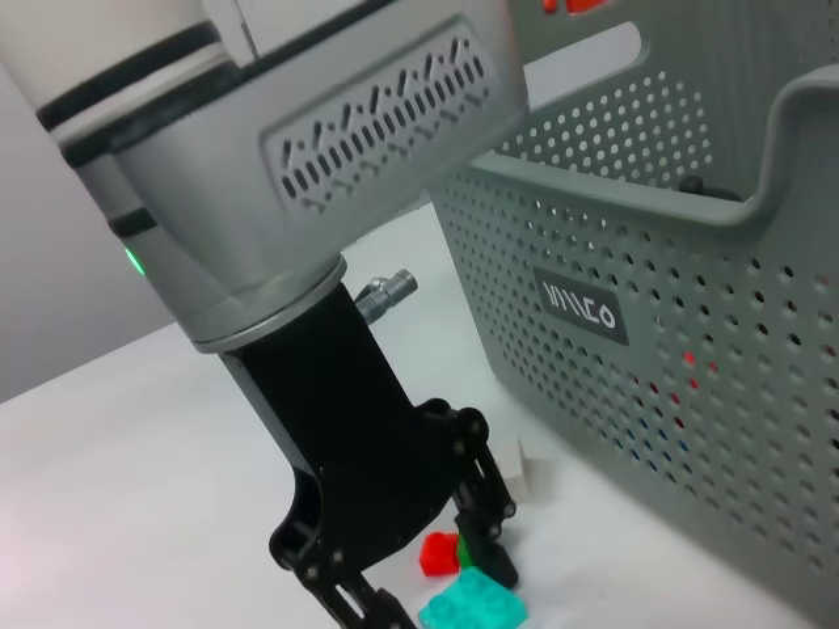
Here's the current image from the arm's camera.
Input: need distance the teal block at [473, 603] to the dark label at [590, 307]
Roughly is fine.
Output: Approximately 12 cm
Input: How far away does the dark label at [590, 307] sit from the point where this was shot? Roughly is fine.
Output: Approximately 29 cm
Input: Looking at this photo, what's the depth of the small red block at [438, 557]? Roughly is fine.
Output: Approximately 34 cm
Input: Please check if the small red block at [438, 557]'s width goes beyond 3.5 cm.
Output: No
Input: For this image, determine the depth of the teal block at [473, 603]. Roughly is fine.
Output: Approximately 31 cm
